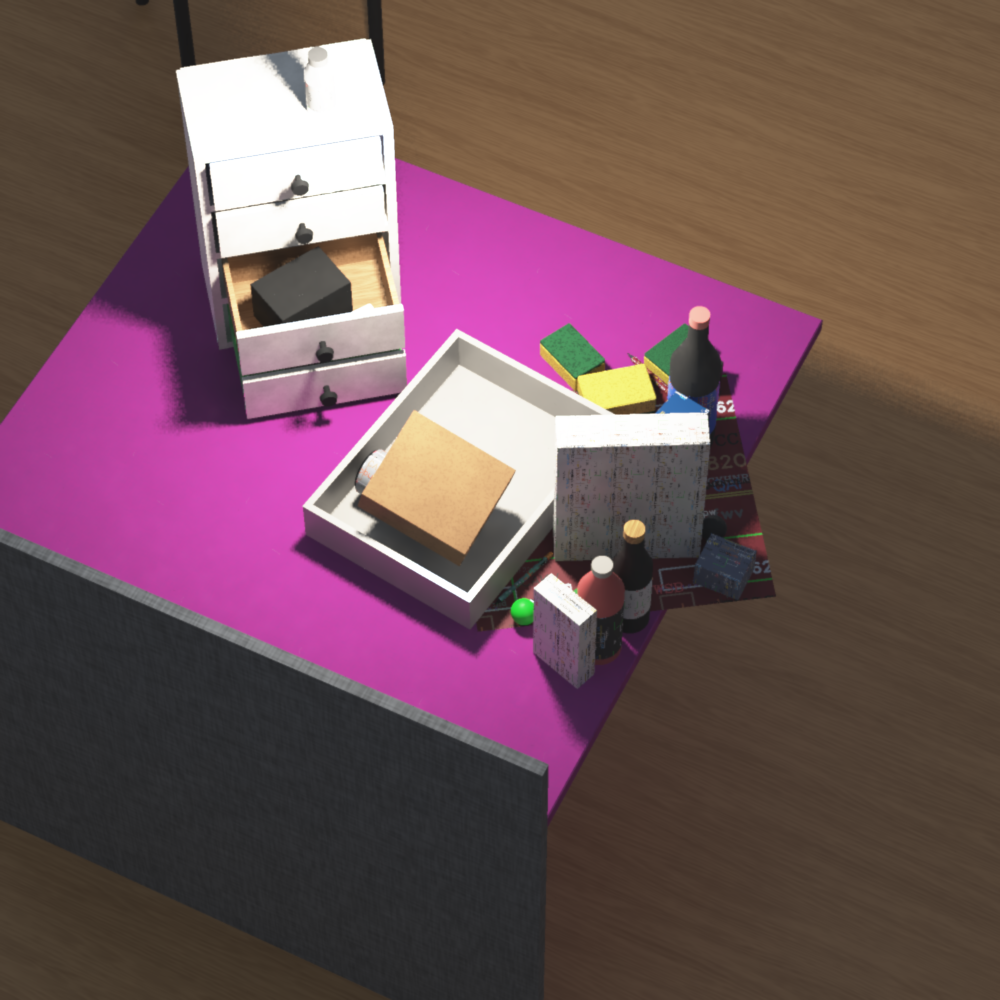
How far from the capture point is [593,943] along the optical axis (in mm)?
4985

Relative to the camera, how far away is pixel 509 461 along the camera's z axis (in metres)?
4.609

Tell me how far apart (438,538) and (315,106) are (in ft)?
2.137

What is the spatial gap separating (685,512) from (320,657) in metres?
0.573

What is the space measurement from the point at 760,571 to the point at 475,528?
43.5 cm

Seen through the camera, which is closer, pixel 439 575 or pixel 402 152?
pixel 439 575

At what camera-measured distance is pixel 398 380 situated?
464.1 cm

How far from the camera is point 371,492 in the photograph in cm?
441.1

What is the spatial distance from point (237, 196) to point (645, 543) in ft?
2.586

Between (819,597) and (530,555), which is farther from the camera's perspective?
(819,597)

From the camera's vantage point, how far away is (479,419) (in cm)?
465.4

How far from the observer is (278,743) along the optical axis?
4382mm

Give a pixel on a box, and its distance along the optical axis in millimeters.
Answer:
(302, 291), 4539 millimeters

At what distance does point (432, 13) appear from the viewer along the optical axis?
20.249 feet

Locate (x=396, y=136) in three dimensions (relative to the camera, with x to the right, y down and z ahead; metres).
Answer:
(-0.205, -0.719, 5.984)

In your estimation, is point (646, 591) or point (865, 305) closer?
point (646, 591)

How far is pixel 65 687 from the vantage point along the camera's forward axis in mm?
4577

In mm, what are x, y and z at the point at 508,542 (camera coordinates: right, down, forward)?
(13, 64, 4525)
